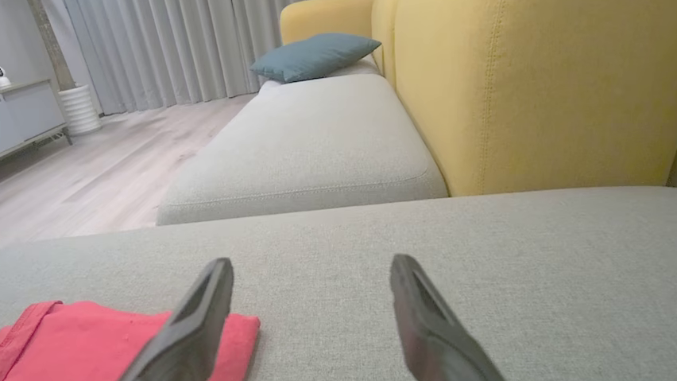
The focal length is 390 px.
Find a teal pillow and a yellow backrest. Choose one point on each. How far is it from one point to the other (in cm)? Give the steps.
Teal pillow: at (307, 60), depth ≈ 166.7 cm
Yellow backrest: at (544, 37), depth ≈ 49.7 cm
Gap across the image ≈ 58.4 cm
Depth gap = 166.7 - 49.7 = 117.0 cm
Total distance = √(gap across the image² + depth gap²) = √(58.4² + 117.0²) = 130.8 cm
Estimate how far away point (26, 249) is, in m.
0.60
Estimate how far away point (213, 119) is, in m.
3.03
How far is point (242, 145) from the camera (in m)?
0.89
